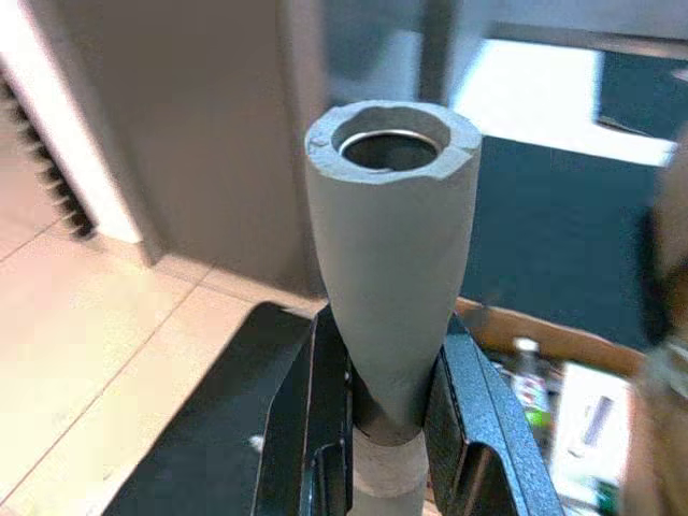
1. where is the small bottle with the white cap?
in the cardboard box
2. Tell me how far into the scene point 299,111 sits, measured from the camera. I need it in m. Round it. Return JSON.
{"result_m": 0.71}
3. what is distance of point 191,420 to the camera
I need it in m. Round it. Return JSON.
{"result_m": 0.83}
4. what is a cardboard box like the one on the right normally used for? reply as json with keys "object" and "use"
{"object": "cardboard box", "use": "storing or carrying things"}
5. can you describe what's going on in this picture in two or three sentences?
a dark gripper is holding a grey tube-like object with a wide, hollow top end that looks chipped around the rim. behind it there's a tiled floor, a dark mat and a cardboard box with a few items in it. the background is fairly blurry.
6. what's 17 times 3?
51
7. Let me know the depth of the point at 389,258. I need it in m. Round it. Return JSON.
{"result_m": 0.06}
